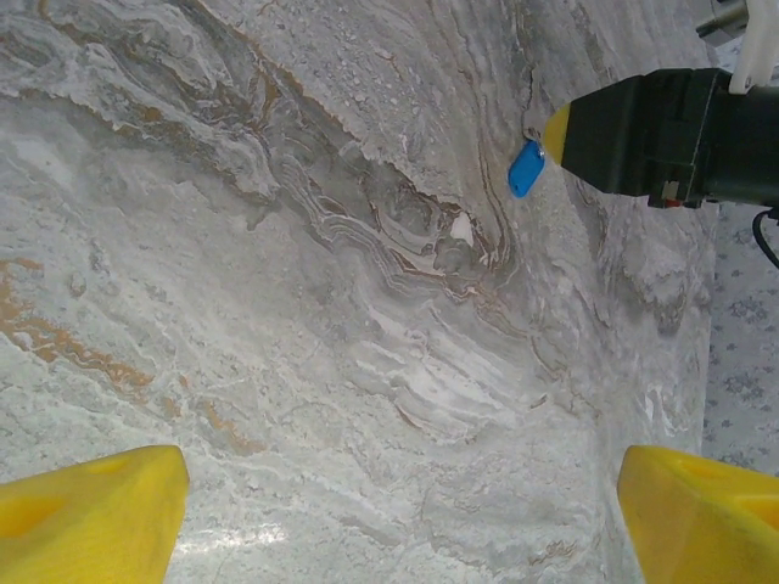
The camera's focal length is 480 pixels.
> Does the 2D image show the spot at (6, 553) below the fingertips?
Yes
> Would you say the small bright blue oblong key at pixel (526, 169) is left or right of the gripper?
Right
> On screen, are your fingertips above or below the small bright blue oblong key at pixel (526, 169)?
Below
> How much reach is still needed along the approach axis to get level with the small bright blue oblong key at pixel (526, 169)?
261 mm
